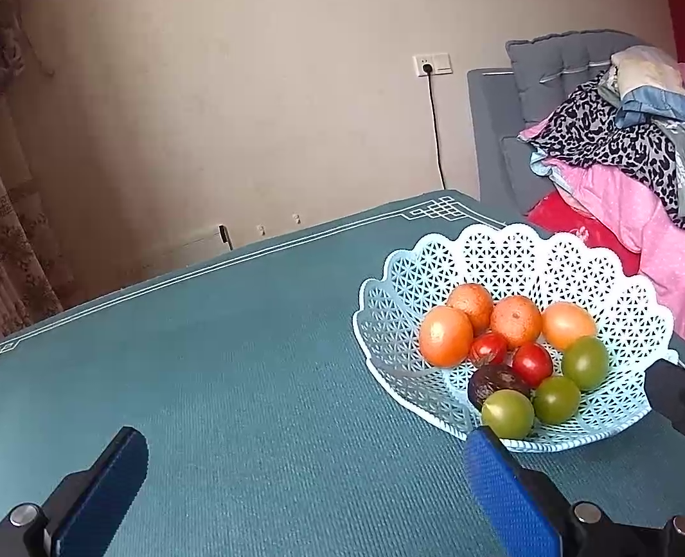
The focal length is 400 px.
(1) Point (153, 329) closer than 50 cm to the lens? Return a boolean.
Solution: True
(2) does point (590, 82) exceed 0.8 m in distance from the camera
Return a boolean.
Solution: True
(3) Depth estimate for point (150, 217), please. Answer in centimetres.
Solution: 127.0 cm.
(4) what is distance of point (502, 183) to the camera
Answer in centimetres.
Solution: Approximately 155.4 cm.
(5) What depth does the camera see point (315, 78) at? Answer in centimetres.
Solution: Roughly 129.4 cm from the viewpoint.
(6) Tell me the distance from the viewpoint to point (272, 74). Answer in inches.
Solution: Approximately 48.7 in.
